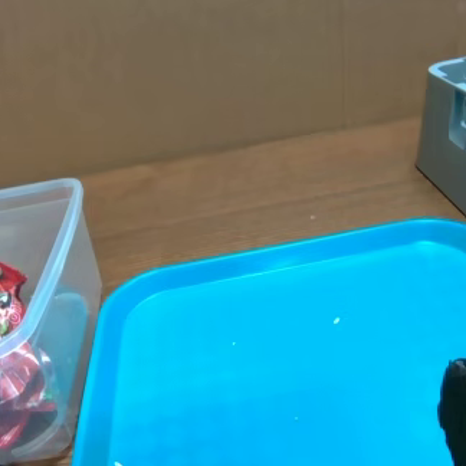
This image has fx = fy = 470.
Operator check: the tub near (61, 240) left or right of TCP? Left
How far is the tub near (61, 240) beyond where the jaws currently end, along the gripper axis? Roughly 18.1cm
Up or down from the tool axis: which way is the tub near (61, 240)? Down
